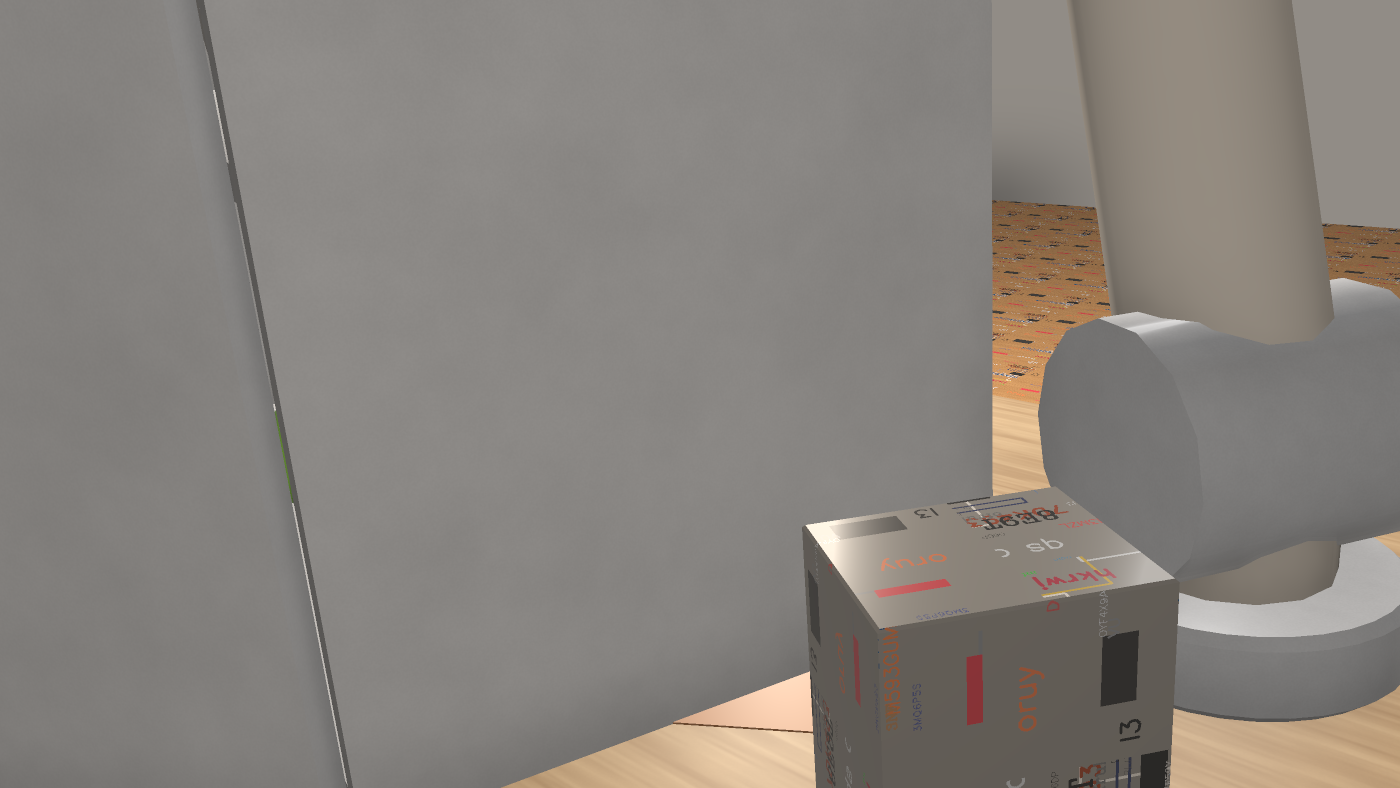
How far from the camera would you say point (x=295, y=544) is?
0.398 m
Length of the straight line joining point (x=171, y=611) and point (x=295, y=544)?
0.049 m
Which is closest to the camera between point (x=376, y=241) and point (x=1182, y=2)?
Point (x=376, y=241)
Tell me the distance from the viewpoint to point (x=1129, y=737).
0.310 m
